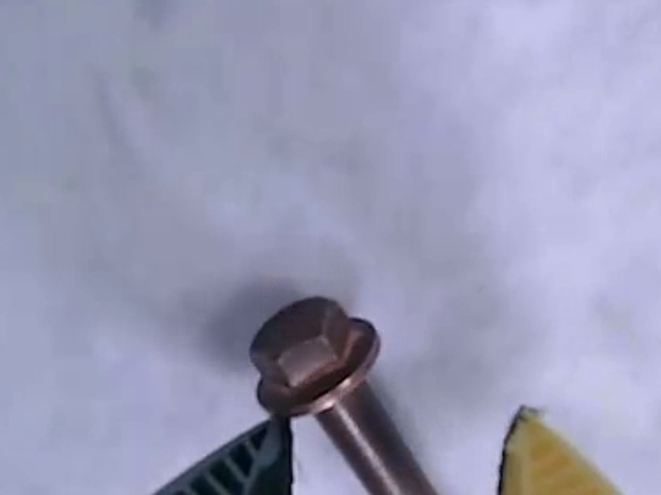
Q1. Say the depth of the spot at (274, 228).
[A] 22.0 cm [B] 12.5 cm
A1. [B] 12.5 cm

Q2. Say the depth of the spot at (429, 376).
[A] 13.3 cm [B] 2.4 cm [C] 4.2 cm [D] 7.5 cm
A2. [A] 13.3 cm

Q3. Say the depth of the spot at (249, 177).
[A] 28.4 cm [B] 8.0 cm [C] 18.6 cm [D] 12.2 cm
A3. [D] 12.2 cm

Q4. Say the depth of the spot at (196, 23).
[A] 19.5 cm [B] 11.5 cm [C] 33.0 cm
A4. [B] 11.5 cm

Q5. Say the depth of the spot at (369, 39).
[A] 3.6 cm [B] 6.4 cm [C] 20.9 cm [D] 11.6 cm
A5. [D] 11.6 cm

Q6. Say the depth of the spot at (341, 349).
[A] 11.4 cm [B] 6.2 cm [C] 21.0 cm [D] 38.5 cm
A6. [A] 11.4 cm

